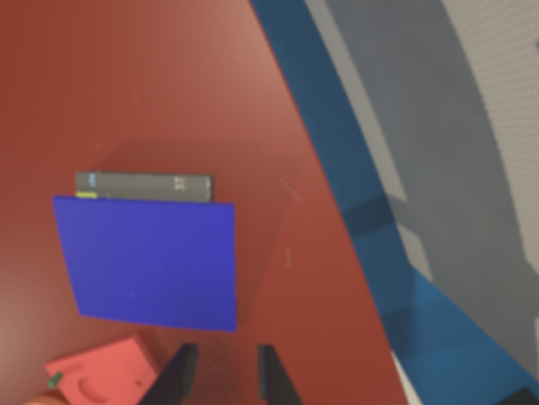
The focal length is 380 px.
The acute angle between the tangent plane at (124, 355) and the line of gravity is 90°.
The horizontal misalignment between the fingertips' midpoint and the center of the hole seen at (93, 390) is 9 inches.
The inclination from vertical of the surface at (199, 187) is 90°.
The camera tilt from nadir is 10°.
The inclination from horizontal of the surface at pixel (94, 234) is 14°.
